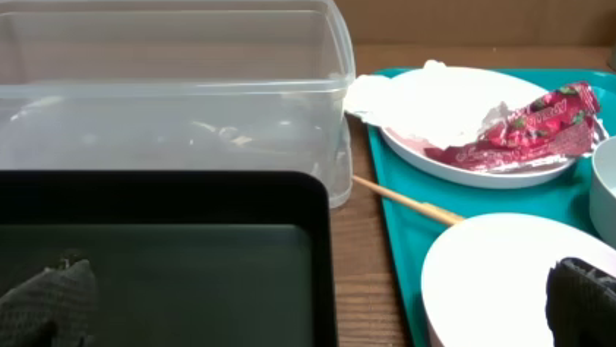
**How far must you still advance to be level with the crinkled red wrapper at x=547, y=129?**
Looks like 0.254 m.

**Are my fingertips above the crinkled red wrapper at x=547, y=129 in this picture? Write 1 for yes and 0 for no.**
0.

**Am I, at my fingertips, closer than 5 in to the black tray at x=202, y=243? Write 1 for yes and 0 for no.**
0

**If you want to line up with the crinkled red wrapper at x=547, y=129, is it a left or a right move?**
From what I can see, right.

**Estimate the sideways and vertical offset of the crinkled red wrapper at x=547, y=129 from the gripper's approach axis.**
It's 0.175 m right and 0.105 m down.

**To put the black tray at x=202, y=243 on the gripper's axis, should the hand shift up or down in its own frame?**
It's down in the gripper's frame.

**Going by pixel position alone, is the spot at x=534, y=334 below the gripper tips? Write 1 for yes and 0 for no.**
1.

